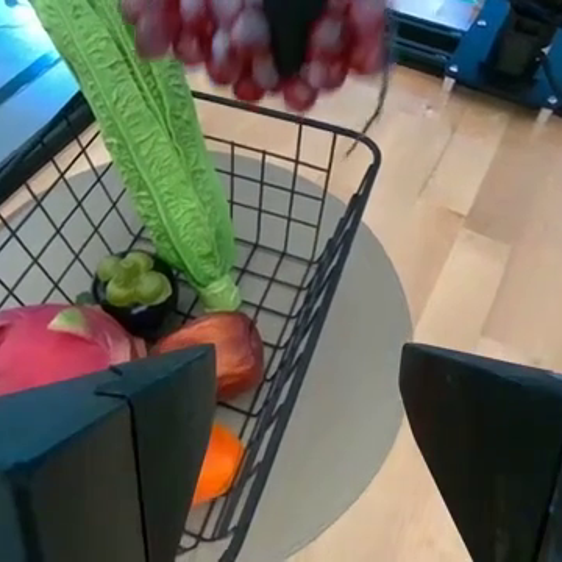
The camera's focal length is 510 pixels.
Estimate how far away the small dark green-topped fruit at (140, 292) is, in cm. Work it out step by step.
Physical size ≈ 5.6 cm
Opposite edges: (97, 266), (170, 311)
Size in the image = √((170 − 97)² + (311 − 266)²) = 86 px
Distance from the camera = focal length × physical size ÷ size in the image = 510 × 5.6 ÷ 86 = 33.2 cm
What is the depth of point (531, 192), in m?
0.489
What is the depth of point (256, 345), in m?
0.321
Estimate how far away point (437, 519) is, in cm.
31.6
